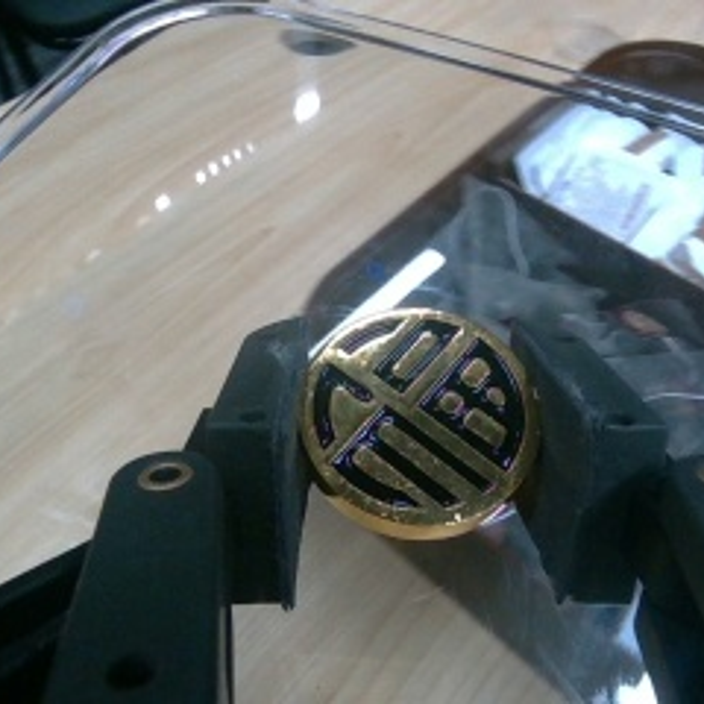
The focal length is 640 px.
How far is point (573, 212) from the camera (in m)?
0.262
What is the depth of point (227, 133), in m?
0.349
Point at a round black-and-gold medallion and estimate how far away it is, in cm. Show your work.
Position in the image: (420, 418)
Edges: (420, 312), (420, 538)
Size in pixels = 538 − 312 = 226 px
Physical size ≈ 3.3 cm
Depth = focal length × physical size ÷ size in pixels = 640 × 3.3 ÷ 226 = 9.3 cm
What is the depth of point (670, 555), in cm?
7.0
